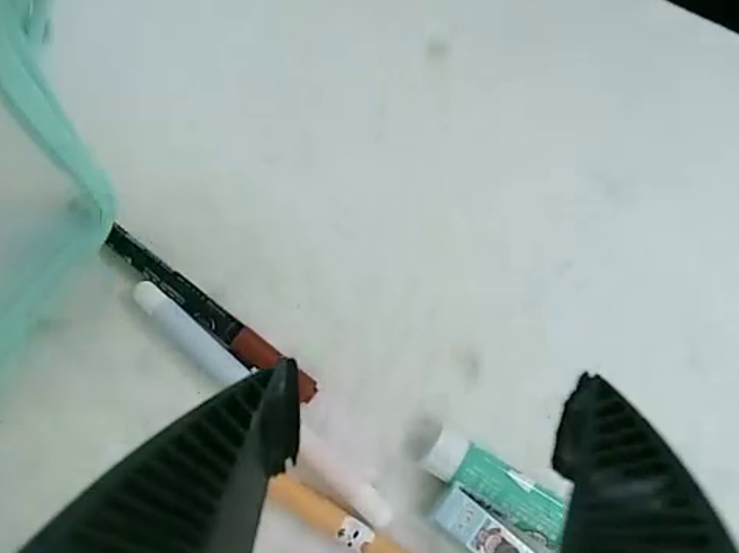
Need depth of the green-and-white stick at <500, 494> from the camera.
Close to 0.275 m.
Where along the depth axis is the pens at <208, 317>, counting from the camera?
That's 0.304 m.
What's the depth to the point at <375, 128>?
Estimated at 0.361 m.
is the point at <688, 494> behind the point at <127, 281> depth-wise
no
